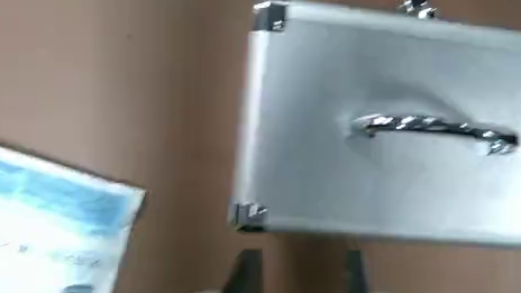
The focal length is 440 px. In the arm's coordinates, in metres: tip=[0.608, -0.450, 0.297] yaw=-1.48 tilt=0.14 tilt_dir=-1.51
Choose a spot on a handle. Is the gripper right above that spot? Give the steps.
Handle: pixel (502, 142)
Spot straight below the gripper: (288, 180)
Offset right in the image ≈ 0.145 m
Offset up in the image ≈ 0.023 m
Image right, in the arm's axes = (cos(yaw), sin(yaw)) = (cos(-1.48), sin(-1.48)) = (0.091, -0.996)
Image up, in the arm's axes = (-sin(yaw), cos(yaw)) = (0.996, 0.091)
Move = offset right * image right + offset up * image up = 0.145 * (0.091, -0.996) + 0.023 * (0.996, 0.091) = (0.036, -0.142) m
Goal = tip + move = (0.608, -0.450) + (0.036, -0.142) = (0.644, -0.592) m
Distance to move = sqrt(0.036^2 + (-0.142)^2) = 0.146 m
Lined up (within 0.02 m)? 0.146 >= 0.02, so no
